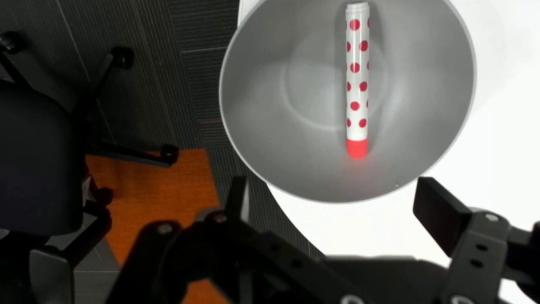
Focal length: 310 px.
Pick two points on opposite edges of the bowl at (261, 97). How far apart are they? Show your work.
Real size ≈ 17.6 cm
Edges: (219, 101), (472, 101)
Apparent size = 472 − 219 = 253 px
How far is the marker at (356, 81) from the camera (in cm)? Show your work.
Real size ≈ 1.8 cm
Edges: (346, 81), (368, 81)
Apparent size = 368 − 346 = 22 px
Depth = focal length × real size ÷ apparent size = 310 × 1.8 ÷ 22 = 25.4 cm
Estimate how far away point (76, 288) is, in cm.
164.6
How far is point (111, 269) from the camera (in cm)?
153.2
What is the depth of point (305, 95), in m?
0.280
